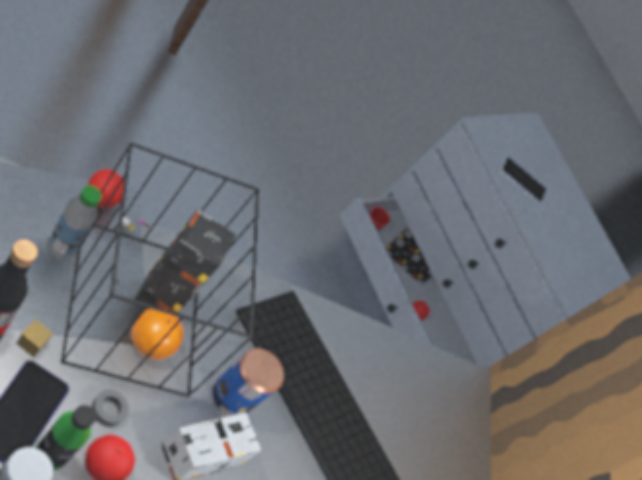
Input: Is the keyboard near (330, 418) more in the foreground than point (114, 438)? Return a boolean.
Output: false
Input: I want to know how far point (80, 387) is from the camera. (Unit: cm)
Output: about 136 cm
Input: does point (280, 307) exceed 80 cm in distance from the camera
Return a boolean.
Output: true
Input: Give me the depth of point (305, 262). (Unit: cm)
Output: about 294 cm
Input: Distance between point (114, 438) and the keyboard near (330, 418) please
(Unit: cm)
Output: about 41 cm
